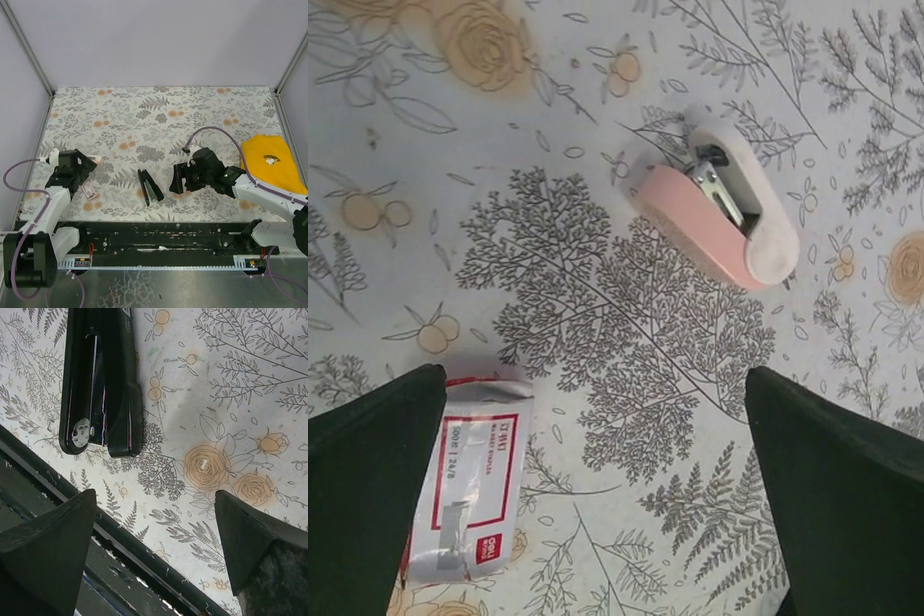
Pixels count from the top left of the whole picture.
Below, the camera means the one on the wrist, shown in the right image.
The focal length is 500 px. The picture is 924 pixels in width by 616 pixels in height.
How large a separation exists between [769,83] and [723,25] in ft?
0.10

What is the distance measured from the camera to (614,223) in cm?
19.4

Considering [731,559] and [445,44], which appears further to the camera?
[731,559]

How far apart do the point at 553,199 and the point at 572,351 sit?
0.06 meters

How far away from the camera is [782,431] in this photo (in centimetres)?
12.1

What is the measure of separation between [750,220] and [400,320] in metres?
0.13

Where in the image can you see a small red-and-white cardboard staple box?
[477, 481]

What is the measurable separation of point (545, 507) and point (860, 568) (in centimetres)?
14.5

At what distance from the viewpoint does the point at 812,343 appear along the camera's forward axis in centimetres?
25.1

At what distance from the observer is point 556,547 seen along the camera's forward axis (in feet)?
0.69

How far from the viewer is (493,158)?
170 millimetres

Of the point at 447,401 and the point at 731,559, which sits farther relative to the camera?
the point at 731,559

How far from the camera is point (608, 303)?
199 mm

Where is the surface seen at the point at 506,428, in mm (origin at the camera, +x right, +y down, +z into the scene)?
(-39, 43, 176)

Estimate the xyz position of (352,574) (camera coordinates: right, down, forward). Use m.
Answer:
(-0.051, 0.052, 0.094)

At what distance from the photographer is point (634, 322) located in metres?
0.21

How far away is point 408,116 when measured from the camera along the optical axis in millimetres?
157
